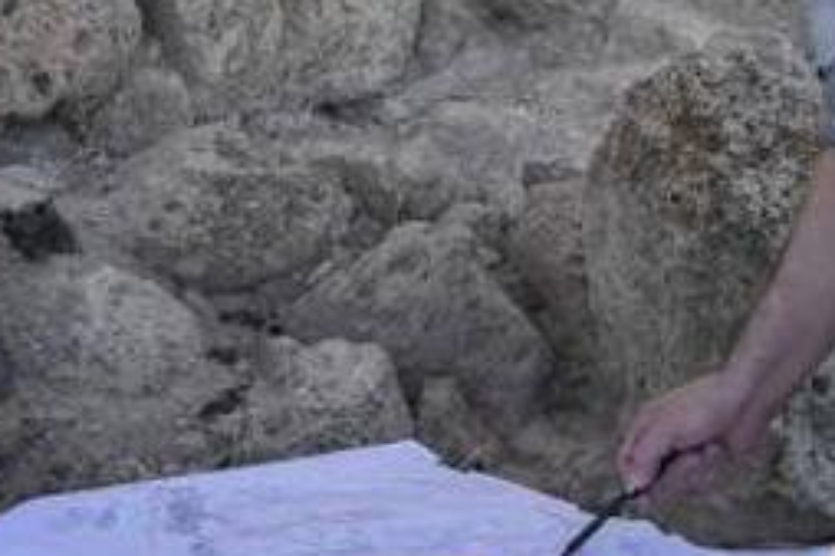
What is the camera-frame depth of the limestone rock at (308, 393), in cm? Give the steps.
Edge pixels: (227, 424), (405, 397)
True size parallel to the image plane ≈ 33.1 cm
Apparent size = √((405 − 227)² + (424 − 397)²) = 180 px
Focal length ≈ 1620 px
Depth = focal length × true size ÷ apparent size = 1620 × 33.1 ÷ 180 = 297.9 cm
